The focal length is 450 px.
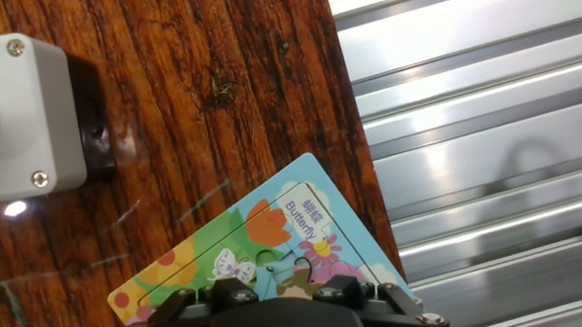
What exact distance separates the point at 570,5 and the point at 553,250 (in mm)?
146

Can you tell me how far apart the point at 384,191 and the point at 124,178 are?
6.09 inches

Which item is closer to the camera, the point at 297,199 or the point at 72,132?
the point at 72,132

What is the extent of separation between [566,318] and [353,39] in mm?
213

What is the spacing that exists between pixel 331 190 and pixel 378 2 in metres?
0.114

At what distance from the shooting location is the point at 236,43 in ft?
0.856

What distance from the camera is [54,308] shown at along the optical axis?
0.881 feet

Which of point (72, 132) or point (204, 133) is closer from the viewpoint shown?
point (72, 132)

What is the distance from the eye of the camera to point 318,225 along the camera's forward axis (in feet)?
0.860

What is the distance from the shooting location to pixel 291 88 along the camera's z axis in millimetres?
262

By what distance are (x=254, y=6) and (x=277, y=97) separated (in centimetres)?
5.4

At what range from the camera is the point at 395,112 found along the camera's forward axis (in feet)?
0.870

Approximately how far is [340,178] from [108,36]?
15.9 cm

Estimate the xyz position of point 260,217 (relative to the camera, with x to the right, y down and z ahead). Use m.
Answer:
(-0.018, 0.032, 0.262)

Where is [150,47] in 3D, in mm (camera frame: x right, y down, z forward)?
(-82, -67, 261)

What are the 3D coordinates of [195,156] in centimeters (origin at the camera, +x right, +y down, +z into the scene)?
(-5.7, -0.4, 26.4)

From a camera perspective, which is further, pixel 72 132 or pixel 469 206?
pixel 469 206

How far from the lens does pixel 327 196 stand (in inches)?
10.30

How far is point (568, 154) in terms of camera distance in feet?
0.873

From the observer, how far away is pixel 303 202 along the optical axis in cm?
26.2

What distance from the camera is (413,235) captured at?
0.883 feet
